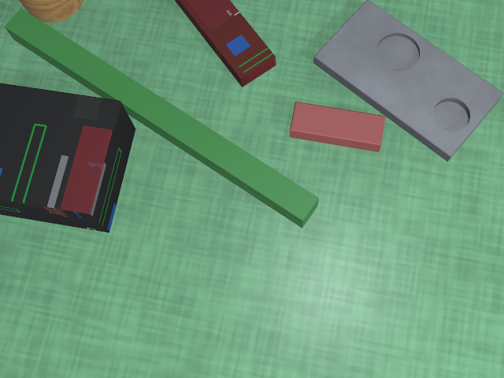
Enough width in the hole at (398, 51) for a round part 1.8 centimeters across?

yes

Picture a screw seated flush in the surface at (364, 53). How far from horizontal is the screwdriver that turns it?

90°

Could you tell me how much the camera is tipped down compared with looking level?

72°

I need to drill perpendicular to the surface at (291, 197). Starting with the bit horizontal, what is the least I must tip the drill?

90°

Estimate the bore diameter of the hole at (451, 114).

2.5 centimeters

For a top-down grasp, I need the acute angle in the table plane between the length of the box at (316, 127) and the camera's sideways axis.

11°

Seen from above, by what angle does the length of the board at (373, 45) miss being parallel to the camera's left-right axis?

41°

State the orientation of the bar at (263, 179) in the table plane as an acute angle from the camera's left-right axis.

35°

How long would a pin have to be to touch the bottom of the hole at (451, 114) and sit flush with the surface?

0.6 centimeters

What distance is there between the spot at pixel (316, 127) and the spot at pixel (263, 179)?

5.2 centimeters

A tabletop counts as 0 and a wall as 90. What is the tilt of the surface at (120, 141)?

90°

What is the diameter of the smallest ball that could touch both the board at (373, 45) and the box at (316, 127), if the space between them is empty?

0.6 centimeters

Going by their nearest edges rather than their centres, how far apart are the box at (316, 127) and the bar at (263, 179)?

3.0 centimeters

